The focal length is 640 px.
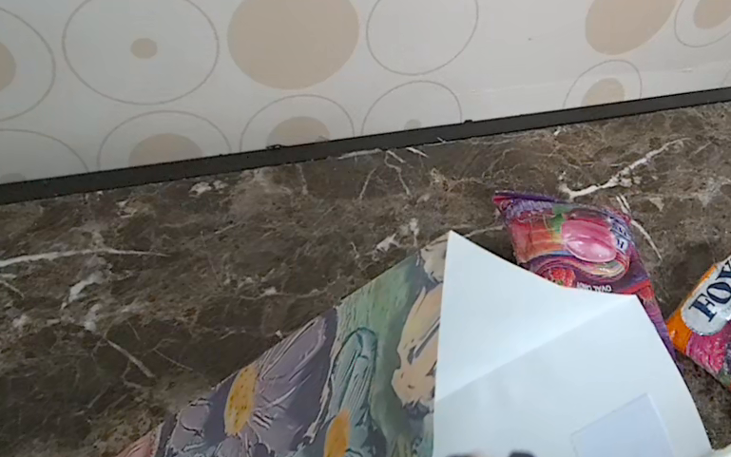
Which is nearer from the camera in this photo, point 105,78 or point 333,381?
point 333,381

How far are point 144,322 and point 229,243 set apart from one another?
0.255 ft

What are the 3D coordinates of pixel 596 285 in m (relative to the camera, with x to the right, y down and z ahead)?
(0.181, 0.042, 0.484)

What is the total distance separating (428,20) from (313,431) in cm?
40.9

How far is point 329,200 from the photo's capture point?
55.9 centimetres

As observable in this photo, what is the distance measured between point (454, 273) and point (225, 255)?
1.134 ft

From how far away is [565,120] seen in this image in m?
0.632

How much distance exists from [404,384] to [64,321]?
0.374m

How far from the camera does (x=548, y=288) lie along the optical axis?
0.239 meters

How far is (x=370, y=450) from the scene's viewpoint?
18.6 cm

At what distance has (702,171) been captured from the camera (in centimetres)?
60.1

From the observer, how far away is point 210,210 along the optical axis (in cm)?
54.9

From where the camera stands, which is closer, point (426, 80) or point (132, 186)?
point (132, 186)

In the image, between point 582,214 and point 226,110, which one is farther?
point 226,110

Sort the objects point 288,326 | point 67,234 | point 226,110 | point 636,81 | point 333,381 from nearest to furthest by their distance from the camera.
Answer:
point 333,381 < point 288,326 < point 67,234 < point 226,110 < point 636,81

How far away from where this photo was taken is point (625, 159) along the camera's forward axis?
606 millimetres

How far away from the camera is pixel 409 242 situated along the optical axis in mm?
541

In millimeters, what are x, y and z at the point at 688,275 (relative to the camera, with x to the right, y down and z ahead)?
(287, 41, 535)

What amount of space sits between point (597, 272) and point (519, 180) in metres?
0.127

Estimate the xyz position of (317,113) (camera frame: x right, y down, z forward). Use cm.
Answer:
(-4.1, -10.2, 60.4)

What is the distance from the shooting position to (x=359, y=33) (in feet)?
1.782

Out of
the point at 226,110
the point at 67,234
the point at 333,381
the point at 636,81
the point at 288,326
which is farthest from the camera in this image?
the point at 636,81

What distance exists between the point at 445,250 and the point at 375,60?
1.283 feet
